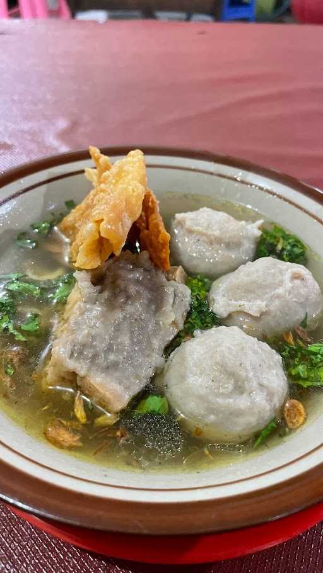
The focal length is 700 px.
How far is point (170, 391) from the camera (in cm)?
23.1
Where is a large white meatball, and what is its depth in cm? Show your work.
Pixel: (224, 384)
Edge pixels: (163, 374), (285, 394)
Apparent size = sqrt((285 - 163)**2 + (394 - 374)**2) = 124 px
Real size ~ 4.0 cm
Distance from the camera = focal length * real size / apparent size = 700 * 4.0 / 124 = 22.6 cm
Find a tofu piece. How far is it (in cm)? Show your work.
Pixel: (118, 329)
Edge pixels: (80, 387), (157, 269)
Apparent size = sqrt((157 - 80)**2 + (387 - 269)**2) = 141 px
Real size ~ 4.8 cm
Distance from the camera = focal length * real size / apparent size = 700 * 4.8 / 141 = 23.8 cm
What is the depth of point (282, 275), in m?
0.261
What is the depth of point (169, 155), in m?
0.310
